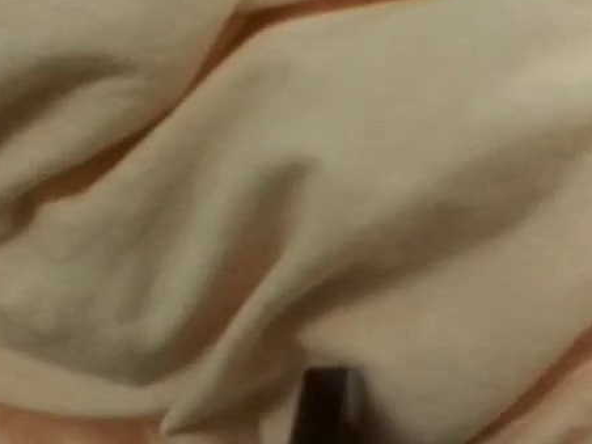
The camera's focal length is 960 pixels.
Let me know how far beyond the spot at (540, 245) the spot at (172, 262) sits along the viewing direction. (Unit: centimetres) 3.3
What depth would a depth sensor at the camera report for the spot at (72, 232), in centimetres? 18.1
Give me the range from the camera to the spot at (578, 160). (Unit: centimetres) 14.0
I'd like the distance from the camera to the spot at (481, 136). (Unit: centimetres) 14.2
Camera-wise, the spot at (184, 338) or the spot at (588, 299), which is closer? spot at (588, 299)
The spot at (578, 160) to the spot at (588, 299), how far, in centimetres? 2.1
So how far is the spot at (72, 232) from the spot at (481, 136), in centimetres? 8.0
